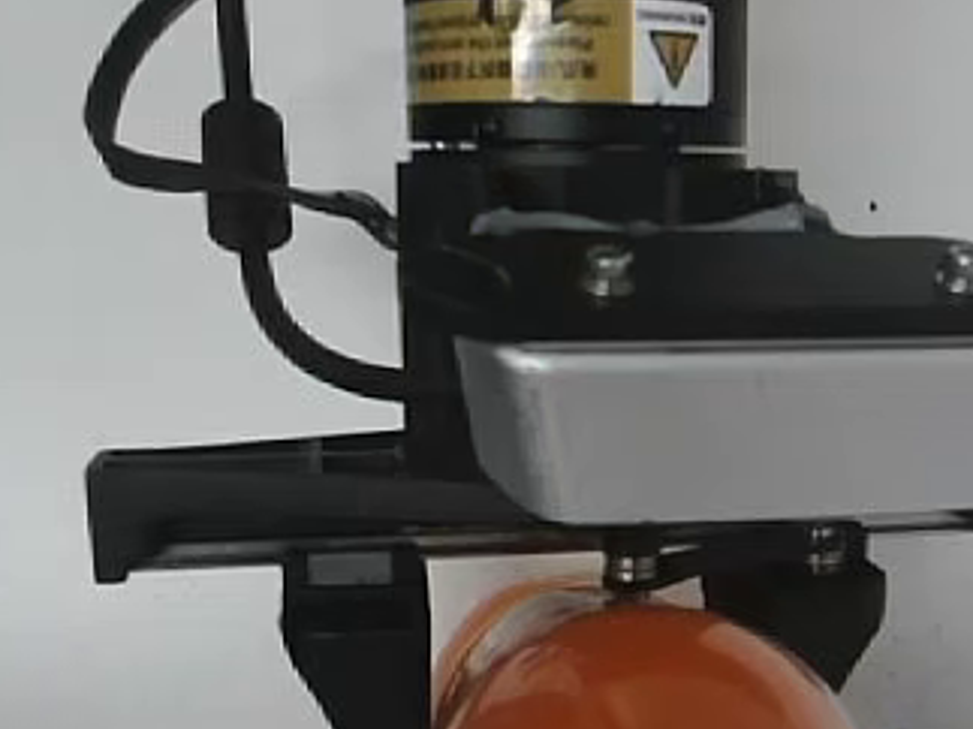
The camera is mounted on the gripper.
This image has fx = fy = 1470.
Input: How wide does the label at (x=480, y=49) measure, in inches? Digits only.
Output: 0.5
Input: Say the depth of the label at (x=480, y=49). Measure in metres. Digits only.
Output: 0.220
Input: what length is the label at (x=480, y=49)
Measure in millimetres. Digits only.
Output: 47
